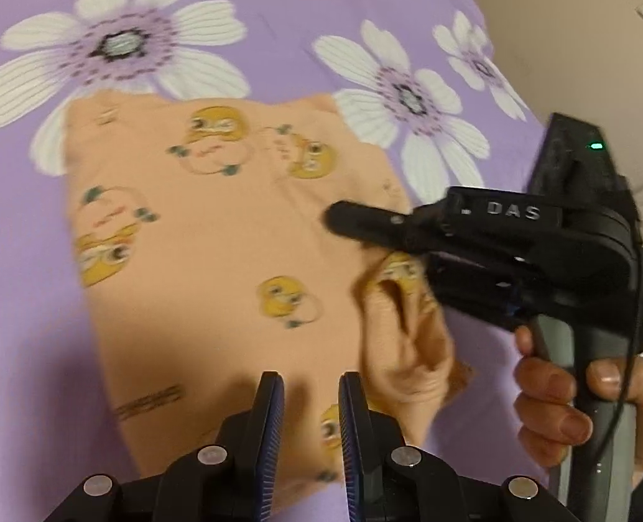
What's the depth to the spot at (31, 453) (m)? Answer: 0.113
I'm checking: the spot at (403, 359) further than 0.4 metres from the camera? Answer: No
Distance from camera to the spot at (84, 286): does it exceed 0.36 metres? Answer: No
